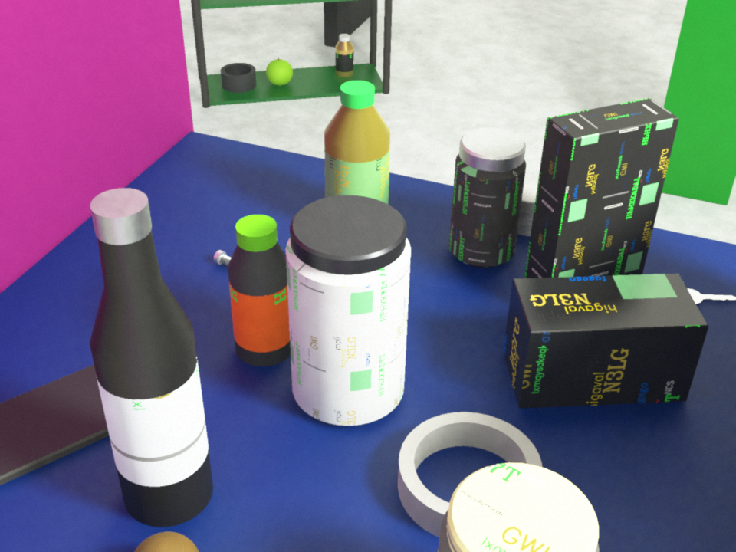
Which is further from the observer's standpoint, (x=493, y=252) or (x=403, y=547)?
(x=493, y=252)

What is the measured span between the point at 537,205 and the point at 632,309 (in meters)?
0.126

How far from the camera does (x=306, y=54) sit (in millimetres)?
2910

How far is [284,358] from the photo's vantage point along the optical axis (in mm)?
739

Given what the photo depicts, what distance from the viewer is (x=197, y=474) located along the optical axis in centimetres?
59.8

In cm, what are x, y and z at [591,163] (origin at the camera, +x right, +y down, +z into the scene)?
(16.9, -8.5, 70.4)

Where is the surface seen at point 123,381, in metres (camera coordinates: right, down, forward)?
(-0.140, 0.060, 0.531)

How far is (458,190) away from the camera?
2.657ft

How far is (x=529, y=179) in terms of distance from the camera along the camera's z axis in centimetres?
230.7

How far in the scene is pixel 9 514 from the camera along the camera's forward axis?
614 millimetres

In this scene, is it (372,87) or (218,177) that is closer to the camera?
(372,87)

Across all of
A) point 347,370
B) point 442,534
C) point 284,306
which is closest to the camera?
point 442,534

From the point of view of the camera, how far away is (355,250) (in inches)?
23.55

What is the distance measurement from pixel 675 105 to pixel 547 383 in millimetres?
1619

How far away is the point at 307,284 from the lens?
2.001 ft

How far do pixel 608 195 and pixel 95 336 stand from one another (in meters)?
0.410

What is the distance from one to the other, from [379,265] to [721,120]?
5.701 feet

